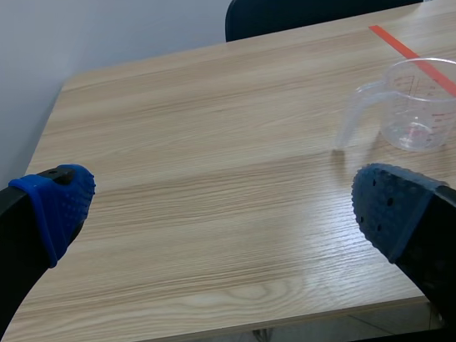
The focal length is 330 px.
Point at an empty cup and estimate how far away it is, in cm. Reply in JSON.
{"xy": [417, 104], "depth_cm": 34.8}
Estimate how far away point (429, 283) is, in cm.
8.0
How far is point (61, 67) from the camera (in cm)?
69.2
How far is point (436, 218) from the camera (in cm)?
7.6
